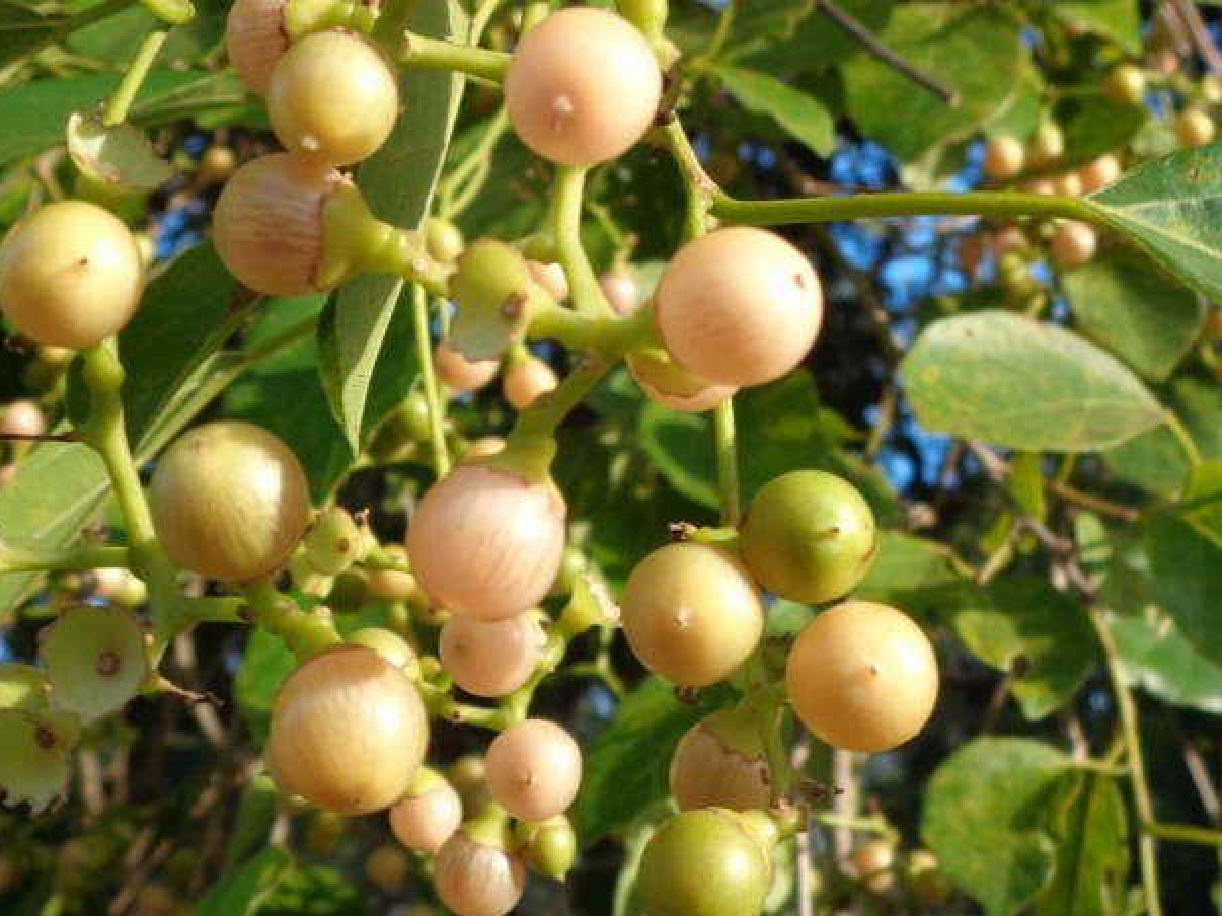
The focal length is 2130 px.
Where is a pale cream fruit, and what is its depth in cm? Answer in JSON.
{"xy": [347, 730], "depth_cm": 16.3}
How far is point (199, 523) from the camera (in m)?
0.16
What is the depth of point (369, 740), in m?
0.16
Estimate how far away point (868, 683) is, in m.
0.16
